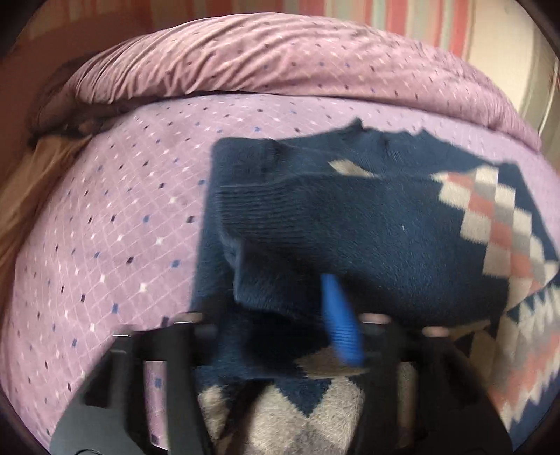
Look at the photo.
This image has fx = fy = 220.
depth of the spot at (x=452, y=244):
0.139m.
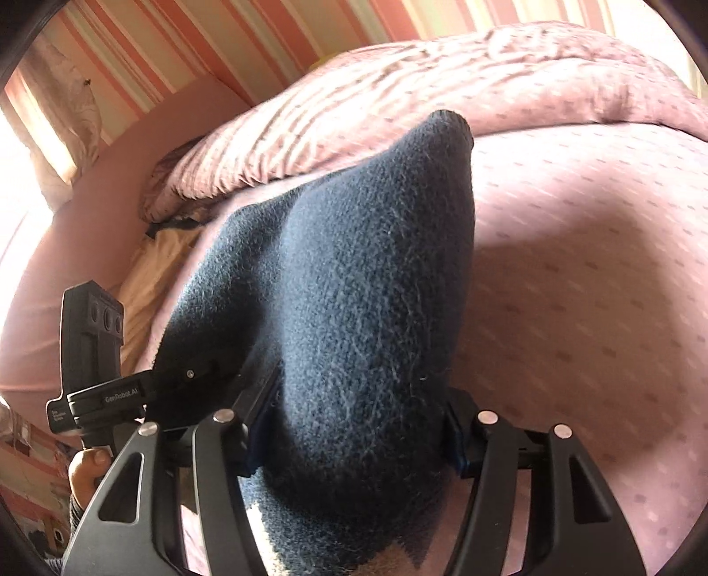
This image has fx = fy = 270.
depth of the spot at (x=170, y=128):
0.950m.
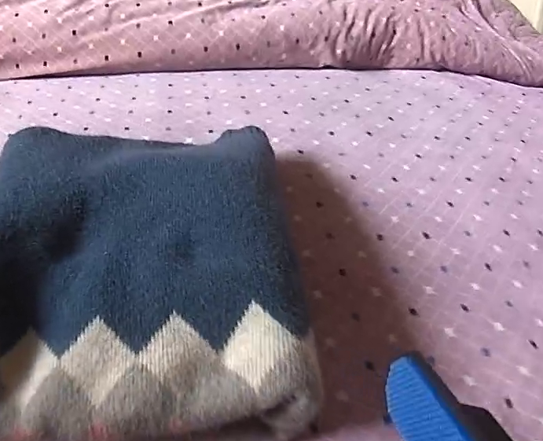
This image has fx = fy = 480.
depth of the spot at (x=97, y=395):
0.234m.
